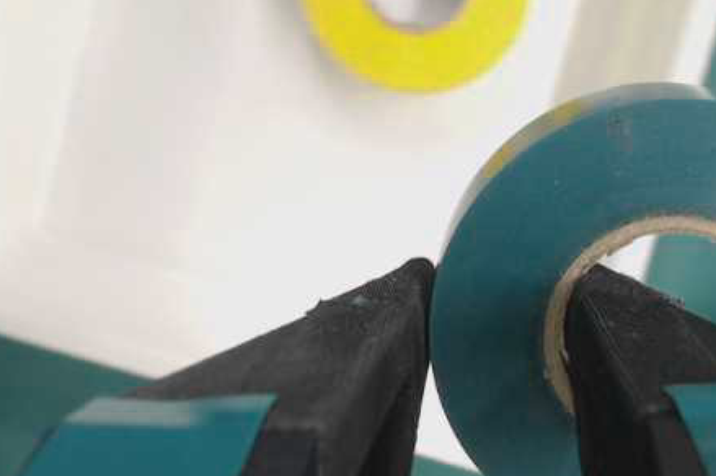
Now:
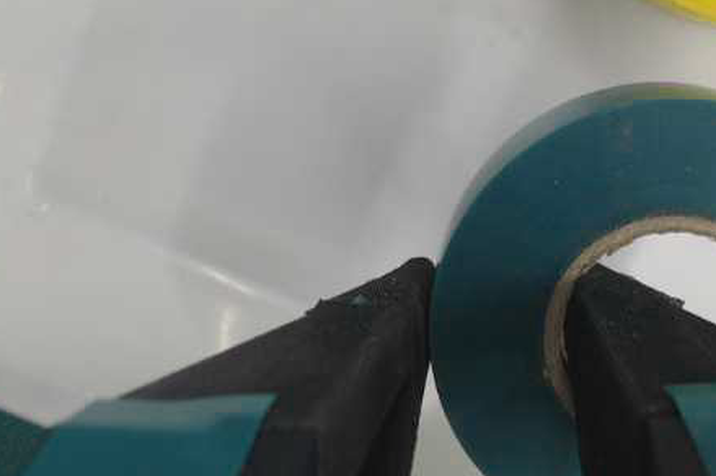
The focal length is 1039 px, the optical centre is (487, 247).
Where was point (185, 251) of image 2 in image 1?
[130, 257]
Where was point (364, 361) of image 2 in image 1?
on the gripper
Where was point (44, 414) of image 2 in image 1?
[56, 344]
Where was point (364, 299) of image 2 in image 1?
on the gripper
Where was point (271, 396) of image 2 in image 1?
on the gripper
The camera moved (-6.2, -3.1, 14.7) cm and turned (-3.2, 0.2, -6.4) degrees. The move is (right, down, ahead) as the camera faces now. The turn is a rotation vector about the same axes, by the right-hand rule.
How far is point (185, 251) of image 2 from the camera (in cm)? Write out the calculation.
Same point in image 1: (130, 257)
Lens distortion: small
Corrected for the turn = (130, 257) rotated by (3.2, -0.2, 6.4) degrees = (130, 159)
Shift in y = 159 - 251 = -92 px
Pixels from centre = 159 - 247 = -88 px
Depth = (focal length · move down - pixels from centre · move ahead) / shift = (1039 · (-3.1) - (-88) · 14.7) / (-92) = (-3220.9 - (-1293.6)) / (-92) = -1927.3 / (-92) = 20.9 cm
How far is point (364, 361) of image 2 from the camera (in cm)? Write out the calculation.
Same point in image 1: it moves with the camera, so can't triangulate
Depth by eye ≈ 10.7 cm
